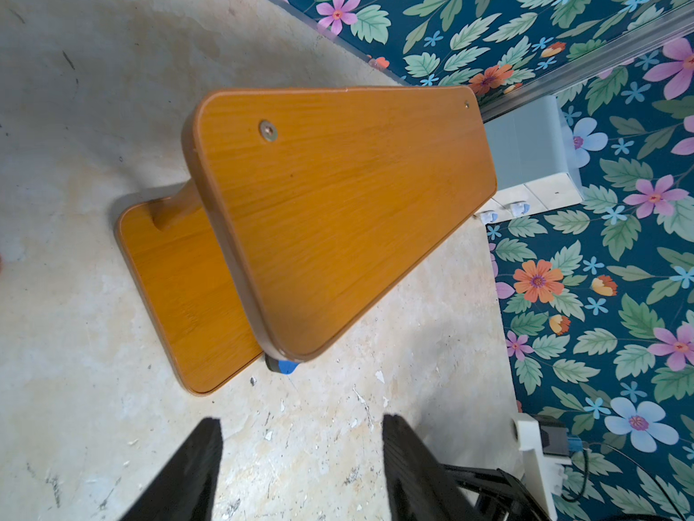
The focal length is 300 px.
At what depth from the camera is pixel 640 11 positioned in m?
0.566

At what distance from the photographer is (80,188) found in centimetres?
17.2

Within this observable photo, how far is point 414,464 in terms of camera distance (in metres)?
0.081

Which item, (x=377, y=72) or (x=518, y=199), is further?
(x=518, y=199)

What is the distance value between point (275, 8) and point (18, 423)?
40.6 cm

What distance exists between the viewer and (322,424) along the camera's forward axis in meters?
0.296

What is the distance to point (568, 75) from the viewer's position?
660 mm

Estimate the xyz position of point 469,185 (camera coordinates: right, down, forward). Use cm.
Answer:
(9.7, -5.7, 25.9)

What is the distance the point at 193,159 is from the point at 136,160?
0.507 feet

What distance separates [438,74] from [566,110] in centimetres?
29.6

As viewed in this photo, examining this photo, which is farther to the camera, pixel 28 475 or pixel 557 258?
pixel 557 258

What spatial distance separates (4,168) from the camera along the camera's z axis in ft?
0.480

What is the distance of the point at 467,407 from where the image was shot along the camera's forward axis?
0.543m

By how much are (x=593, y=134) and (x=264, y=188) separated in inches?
30.85

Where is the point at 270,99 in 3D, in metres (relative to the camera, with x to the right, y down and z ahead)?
(-0.030, -0.058, 0.113)

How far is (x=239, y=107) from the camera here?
0.102 m

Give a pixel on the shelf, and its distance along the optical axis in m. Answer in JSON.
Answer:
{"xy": [334, 212], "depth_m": 0.132}

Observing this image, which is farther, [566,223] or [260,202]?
[566,223]
